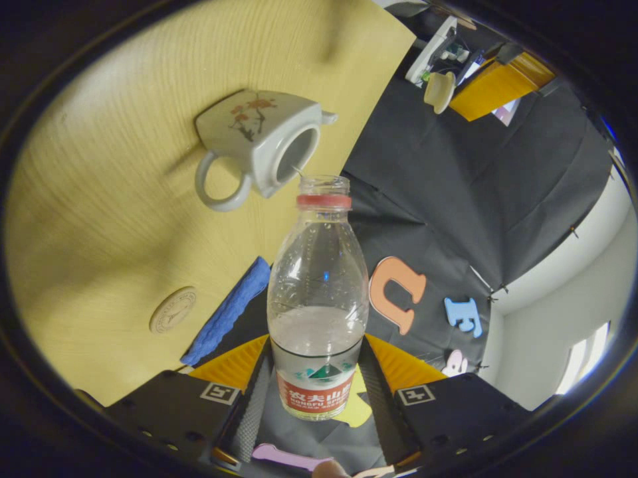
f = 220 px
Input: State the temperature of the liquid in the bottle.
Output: Can't tell from the photo.
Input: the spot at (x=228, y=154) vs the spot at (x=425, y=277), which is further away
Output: The spot at (x=425, y=277).
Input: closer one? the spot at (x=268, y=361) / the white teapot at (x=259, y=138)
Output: The white teapot at (x=259, y=138).
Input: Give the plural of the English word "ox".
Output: Oxen.
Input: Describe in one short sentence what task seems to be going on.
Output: A gripper is holding a plastic bottle up to a white teapot, apparently to pour water into it.
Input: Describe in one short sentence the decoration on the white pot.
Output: It has a reddish-brown floral design with dark stems or leaves.
